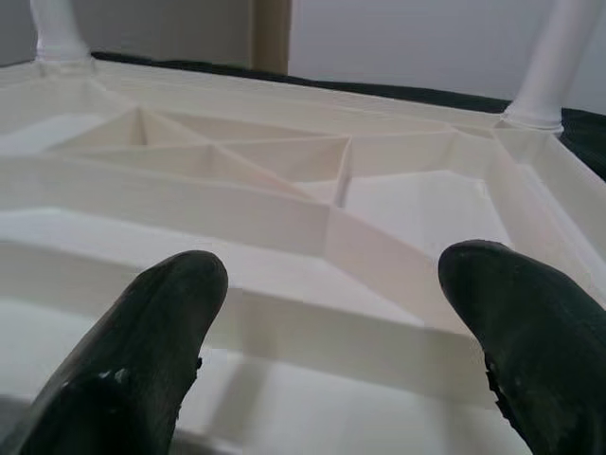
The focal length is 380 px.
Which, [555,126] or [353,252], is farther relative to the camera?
[555,126]

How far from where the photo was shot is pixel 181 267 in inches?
3.27

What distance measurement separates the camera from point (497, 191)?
23.2cm

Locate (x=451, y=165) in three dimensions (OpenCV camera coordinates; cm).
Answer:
(10.1, -4.0, 26.3)

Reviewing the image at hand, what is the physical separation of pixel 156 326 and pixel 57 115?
0.918 feet

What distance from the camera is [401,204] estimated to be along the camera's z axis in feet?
0.709

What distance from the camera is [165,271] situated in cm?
8.0

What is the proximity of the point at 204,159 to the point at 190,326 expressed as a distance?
0.152 metres

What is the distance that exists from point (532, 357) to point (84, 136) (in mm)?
247

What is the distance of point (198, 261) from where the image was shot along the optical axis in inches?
3.53

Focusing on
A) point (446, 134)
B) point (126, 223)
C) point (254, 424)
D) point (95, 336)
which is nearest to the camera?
point (95, 336)

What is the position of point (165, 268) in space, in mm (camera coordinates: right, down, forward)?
(-29, 9, 81)

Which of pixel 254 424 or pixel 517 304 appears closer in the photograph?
pixel 517 304

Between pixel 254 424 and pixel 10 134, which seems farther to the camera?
pixel 10 134

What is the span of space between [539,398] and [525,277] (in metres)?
0.022

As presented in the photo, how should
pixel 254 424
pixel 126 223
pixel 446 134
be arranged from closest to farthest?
pixel 254 424, pixel 126 223, pixel 446 134

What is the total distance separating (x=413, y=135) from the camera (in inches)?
9.80

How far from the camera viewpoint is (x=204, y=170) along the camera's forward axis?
216 mm

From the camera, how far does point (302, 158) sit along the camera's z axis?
0.233 m

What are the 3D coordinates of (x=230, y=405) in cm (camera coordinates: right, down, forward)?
(-2.3, 5.7, 12.1)

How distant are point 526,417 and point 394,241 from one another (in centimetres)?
7.7

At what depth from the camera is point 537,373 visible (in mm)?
65

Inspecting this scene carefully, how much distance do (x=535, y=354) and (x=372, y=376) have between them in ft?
0.238
